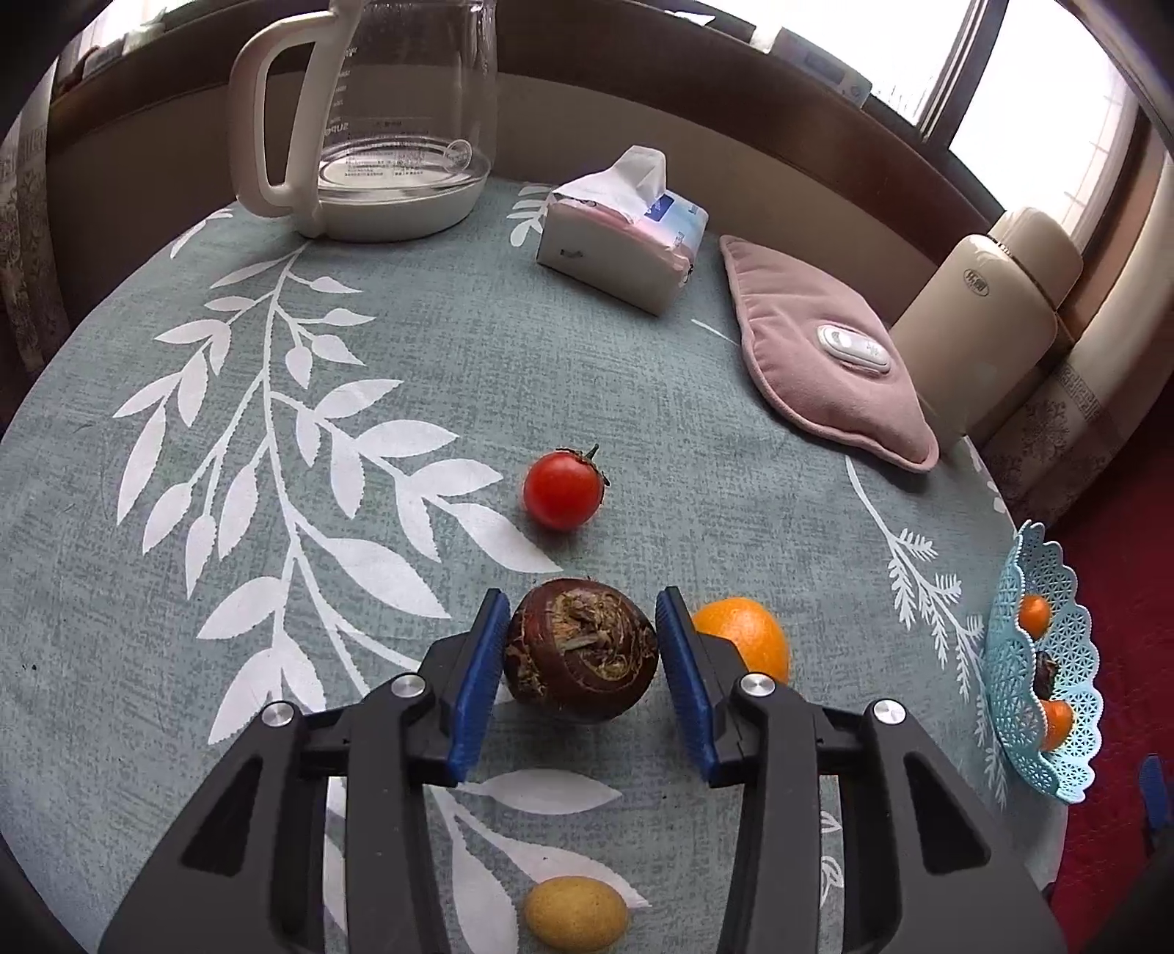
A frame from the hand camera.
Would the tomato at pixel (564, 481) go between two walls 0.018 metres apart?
Nope.
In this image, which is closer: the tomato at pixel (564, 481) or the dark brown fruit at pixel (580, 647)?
The dark brown fruit.
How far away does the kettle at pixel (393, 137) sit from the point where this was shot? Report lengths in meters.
0.233 metres.
